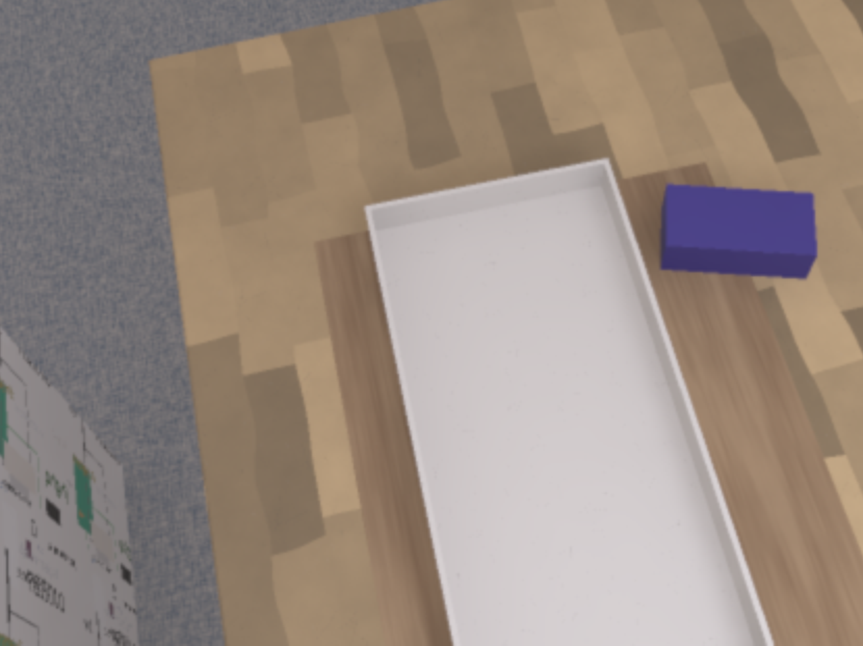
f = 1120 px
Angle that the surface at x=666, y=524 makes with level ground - 0°
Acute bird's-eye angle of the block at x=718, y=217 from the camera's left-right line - 6°
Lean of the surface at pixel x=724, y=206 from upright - 90°
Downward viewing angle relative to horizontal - 63°
